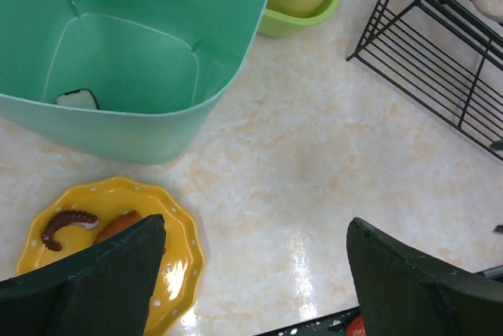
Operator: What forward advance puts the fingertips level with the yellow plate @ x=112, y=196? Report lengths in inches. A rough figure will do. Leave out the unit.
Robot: 6
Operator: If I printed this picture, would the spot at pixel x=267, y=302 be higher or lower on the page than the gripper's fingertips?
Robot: Lower
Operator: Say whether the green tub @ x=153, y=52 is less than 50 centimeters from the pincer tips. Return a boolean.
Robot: True
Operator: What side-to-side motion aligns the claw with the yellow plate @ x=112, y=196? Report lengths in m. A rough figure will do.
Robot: 0.16 to the left
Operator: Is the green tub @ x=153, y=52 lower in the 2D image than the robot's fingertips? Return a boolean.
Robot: False
